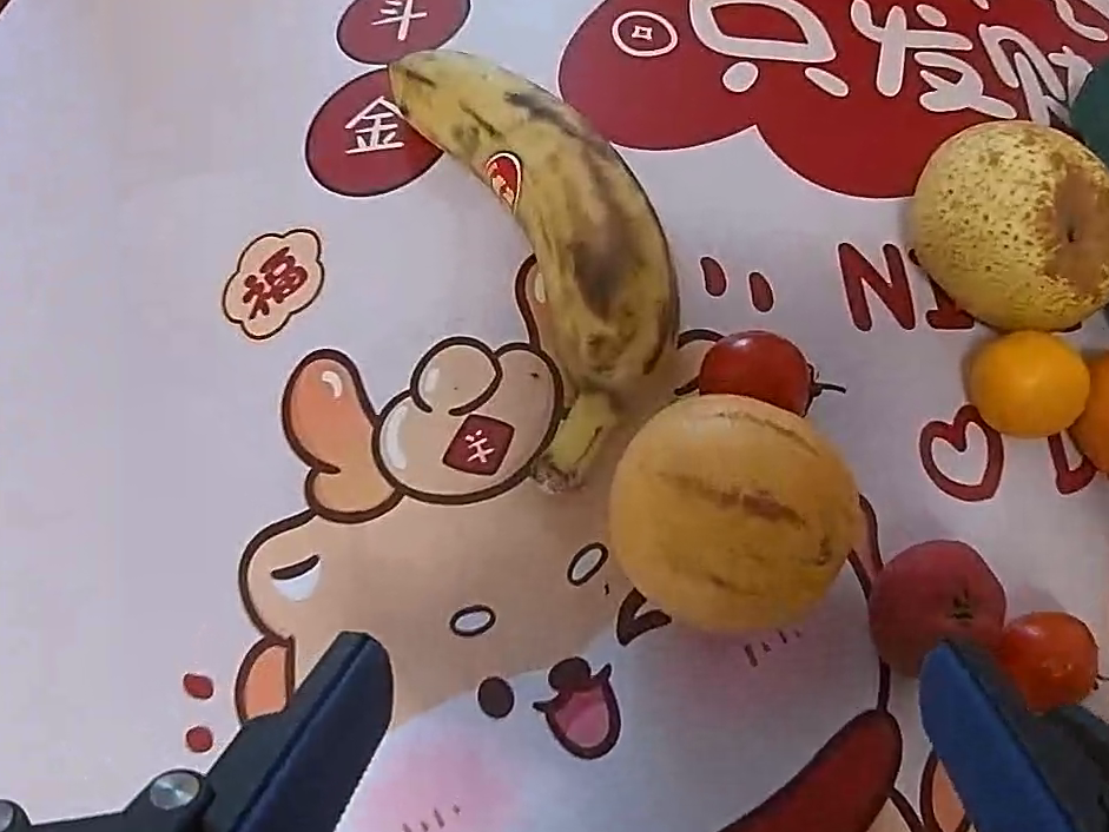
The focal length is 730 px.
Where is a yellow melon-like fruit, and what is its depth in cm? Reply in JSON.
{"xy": [734, 528], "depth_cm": 13.3}
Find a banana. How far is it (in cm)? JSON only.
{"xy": [568, 228], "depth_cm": 17.5}
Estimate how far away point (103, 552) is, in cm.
16.5
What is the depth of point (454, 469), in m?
0.183
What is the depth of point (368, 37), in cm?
23.8
